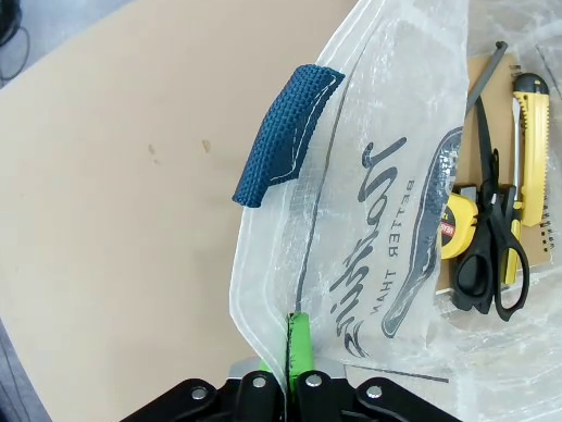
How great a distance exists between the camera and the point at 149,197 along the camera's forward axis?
375 millimetres

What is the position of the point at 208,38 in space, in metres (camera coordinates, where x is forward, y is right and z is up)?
(0.358, -0.072, 0.169)

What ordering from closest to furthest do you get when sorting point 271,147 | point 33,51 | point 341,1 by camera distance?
point 271,147 < point 341,1 < point 33,51

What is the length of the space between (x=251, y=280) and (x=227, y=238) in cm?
25.4

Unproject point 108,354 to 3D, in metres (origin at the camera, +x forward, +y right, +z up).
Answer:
(0.393, -0.194, -0.159)

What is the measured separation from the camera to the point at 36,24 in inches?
47.41

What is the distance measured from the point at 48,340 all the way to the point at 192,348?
18.9cm

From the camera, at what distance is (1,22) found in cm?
121.3

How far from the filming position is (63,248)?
38.6 centimetres

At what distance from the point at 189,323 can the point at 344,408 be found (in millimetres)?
317

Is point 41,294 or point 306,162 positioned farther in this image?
point 41,294

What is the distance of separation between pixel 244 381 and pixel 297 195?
0.06 meters

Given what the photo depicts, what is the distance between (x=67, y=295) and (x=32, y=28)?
136.1 centimetres

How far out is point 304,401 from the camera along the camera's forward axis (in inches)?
3.62

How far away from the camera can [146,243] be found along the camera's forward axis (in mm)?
379

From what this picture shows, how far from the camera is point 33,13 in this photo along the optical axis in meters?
1.20

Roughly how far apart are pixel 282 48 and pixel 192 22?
95mm

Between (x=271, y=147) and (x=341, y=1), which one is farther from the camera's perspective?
(x=341, y=1)

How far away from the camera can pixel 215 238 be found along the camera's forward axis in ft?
1.23

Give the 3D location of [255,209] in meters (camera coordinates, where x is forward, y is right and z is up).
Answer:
(0.117, -0.007, 0.001)

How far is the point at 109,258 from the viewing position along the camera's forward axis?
0.38 metres

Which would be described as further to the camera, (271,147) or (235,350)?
(235,350)

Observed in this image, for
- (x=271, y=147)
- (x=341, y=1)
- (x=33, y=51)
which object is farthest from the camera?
(x=33, y=51)
